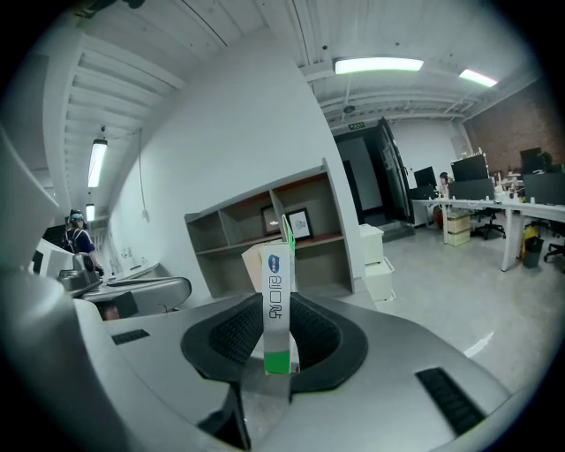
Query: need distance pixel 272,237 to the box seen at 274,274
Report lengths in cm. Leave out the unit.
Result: 51.7
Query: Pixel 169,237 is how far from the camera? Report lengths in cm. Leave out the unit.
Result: 104.1
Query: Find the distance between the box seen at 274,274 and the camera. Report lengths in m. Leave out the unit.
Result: 0.101
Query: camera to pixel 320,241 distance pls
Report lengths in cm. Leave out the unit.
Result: 55.2
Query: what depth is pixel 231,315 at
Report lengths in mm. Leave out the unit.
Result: 67
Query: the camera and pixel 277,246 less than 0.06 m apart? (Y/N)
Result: N
